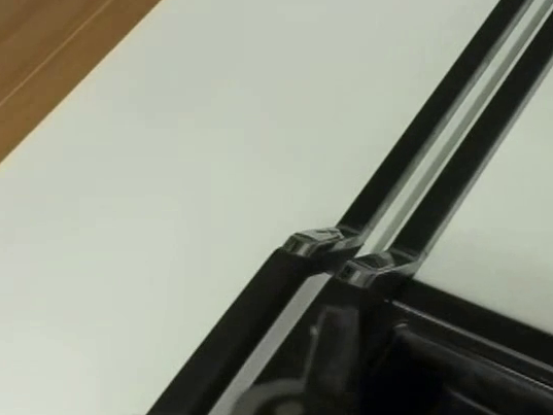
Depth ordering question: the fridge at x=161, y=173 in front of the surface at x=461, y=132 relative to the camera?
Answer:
No
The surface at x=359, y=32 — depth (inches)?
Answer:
That's 32.2 in.
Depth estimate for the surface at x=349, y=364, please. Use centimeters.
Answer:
Approximately 13.4 cm.
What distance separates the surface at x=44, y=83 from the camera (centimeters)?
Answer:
Approximately 141.0 cm.
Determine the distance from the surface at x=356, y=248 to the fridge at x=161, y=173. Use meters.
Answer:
Somewhere around 0.257 m.
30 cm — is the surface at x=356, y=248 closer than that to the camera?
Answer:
No
